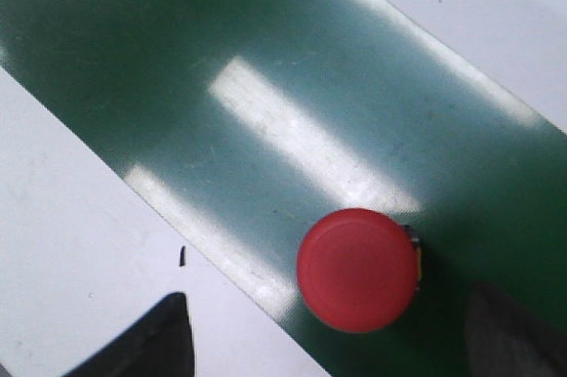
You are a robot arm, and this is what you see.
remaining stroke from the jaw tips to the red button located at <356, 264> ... 0.020 meters
